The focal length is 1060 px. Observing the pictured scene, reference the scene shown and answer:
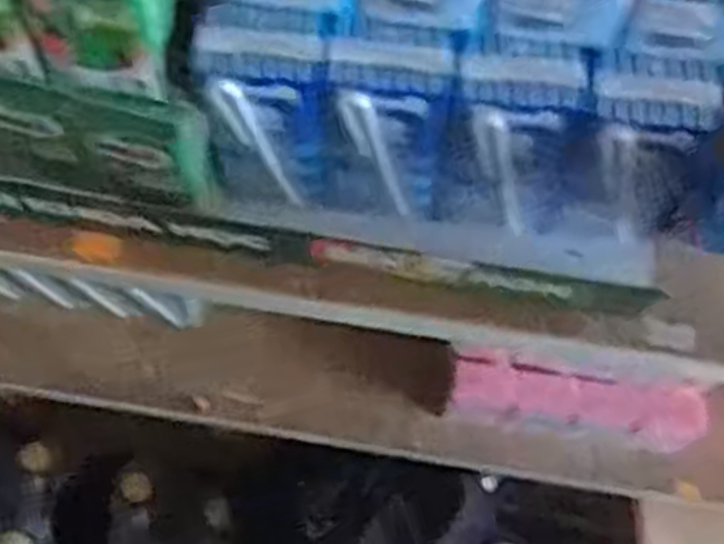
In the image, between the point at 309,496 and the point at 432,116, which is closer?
the point at 432,116

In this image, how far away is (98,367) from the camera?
92.5 cm

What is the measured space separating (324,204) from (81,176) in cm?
11.1

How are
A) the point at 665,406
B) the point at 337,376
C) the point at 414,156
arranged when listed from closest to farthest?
1. the point at 414,156
2. the point at 665,406
3. the point at 337,376

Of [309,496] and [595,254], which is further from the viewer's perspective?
[309,496]

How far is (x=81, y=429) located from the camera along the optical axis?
1199 millimetres

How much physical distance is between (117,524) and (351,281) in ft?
2.547

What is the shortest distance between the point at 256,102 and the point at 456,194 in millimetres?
111

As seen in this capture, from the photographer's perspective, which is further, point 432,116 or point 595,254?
point 595,254

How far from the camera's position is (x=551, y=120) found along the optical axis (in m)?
0.413

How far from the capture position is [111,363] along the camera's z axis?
92.6 cm

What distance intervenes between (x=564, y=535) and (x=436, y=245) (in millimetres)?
652

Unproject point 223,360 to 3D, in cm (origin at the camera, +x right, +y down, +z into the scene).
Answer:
(-12.1, 7.8, 92.5)

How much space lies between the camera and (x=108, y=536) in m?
1.174

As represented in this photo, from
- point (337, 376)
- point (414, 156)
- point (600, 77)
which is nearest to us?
point (600, 77)

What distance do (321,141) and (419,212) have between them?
7.2 centimetres

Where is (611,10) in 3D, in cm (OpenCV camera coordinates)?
(9.0, -9.4, 38.5)

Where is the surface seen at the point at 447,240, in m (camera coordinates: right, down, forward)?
(0.042, -0.015, 0.517)

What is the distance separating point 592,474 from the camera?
0.937 m

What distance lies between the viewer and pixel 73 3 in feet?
1.285

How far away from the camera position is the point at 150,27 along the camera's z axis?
1.314ft

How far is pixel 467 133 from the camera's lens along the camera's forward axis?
1.392ft

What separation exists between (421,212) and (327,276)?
5.3 cm
